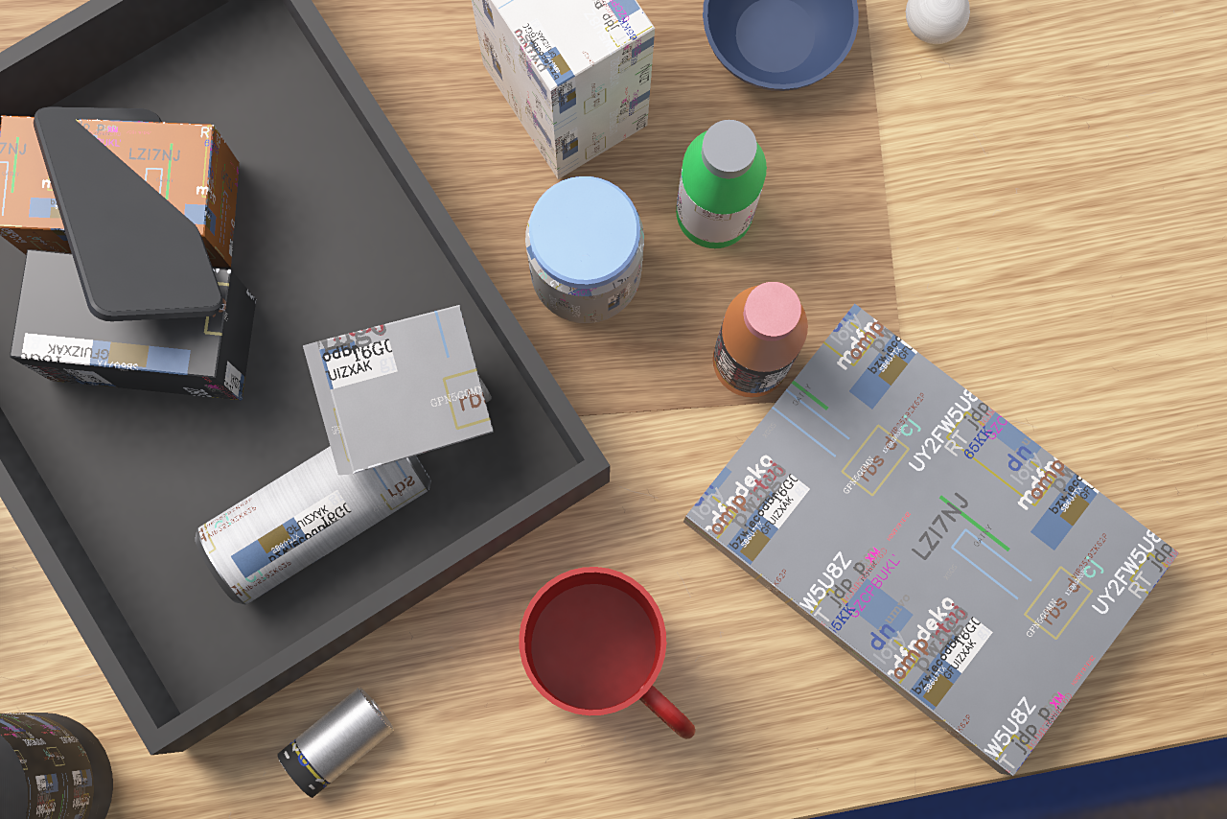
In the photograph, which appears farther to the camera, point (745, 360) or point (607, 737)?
point (607, 737)

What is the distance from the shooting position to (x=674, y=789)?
1.029 meters

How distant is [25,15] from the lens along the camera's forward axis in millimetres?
1104

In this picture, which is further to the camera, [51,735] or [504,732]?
[504,732]

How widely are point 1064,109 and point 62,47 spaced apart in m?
0.620

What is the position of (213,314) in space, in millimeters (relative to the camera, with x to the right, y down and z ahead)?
(-225, -54, 975)

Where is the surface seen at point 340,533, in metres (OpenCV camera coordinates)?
(-0.159, 0.072, 1.008)

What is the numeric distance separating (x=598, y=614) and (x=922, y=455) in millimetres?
215

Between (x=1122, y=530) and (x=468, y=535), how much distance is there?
383 mm

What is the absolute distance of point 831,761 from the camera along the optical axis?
3.386 feet

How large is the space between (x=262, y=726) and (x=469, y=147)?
378 mm

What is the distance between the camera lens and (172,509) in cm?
104.9

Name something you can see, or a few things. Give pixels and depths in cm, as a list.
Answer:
- book [931, 540]: 101.8 cm
- battery [335, 742]: 100.0 cm

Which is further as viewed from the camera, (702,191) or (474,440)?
(474,440)

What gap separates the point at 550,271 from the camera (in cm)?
97.9

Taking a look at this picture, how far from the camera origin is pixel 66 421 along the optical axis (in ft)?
3.470

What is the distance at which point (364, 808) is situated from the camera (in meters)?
1.026

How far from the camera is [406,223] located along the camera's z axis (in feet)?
3.543
